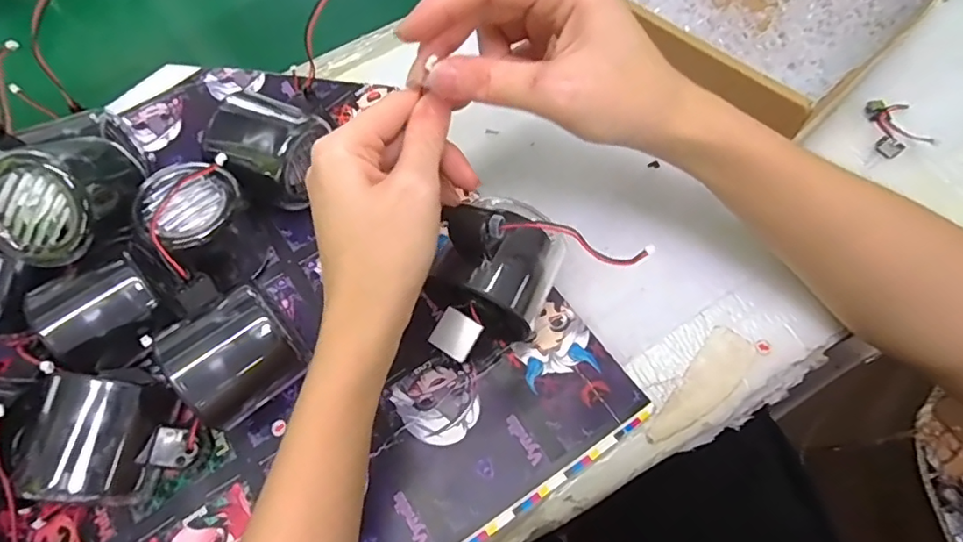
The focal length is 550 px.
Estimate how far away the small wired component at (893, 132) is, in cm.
32.9
